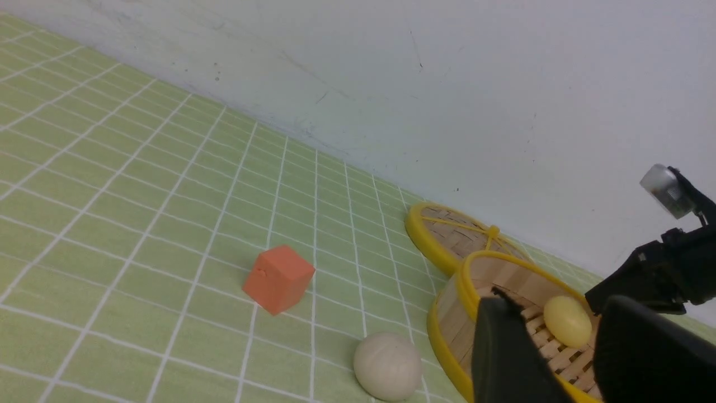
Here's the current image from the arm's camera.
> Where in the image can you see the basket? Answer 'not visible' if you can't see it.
<463, 279>
